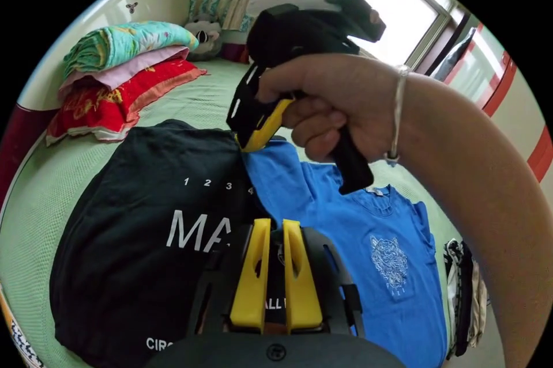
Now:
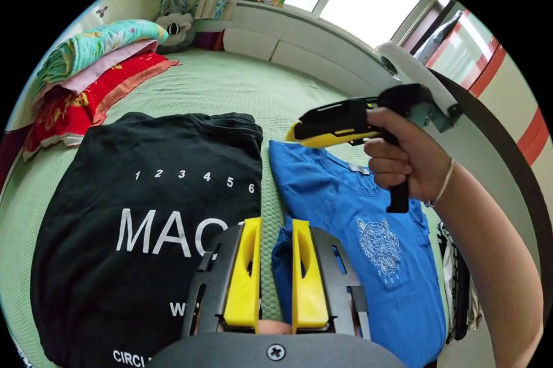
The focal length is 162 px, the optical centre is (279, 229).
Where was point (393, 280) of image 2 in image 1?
[399, 293]
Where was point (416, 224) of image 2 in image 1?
[423, 244]
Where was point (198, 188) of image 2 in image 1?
[244, 199]
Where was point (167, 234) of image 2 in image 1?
[217, 236]
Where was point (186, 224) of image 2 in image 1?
[234, 229]
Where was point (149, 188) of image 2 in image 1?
[199, 195]
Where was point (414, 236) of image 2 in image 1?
[421, 254]
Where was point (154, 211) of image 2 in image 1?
[205, 216]
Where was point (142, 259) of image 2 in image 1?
[190, 255]
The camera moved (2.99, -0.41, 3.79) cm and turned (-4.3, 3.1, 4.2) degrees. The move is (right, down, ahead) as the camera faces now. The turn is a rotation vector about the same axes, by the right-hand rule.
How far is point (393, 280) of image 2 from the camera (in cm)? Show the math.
Match in image 1: (399, 293)
Lens distortion: too large to triangulate
Estimated depth ≈ 28.7 cm
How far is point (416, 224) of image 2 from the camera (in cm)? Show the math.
Match in image 1: (423, 244)
Lens distortion: too large to triangulate
Estimated depth ≈ 39.8 cm
